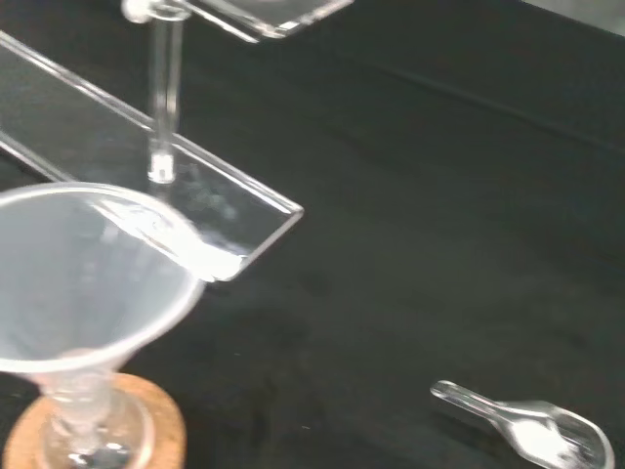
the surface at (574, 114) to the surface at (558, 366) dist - 0.338 meters
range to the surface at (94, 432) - 0.266 meters
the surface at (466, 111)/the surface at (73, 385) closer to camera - the surface at (73, 385)
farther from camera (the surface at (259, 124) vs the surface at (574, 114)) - the surface at (574, 114)
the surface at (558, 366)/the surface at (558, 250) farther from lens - the surface at (558, 250)
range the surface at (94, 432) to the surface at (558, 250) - 0.370 meters
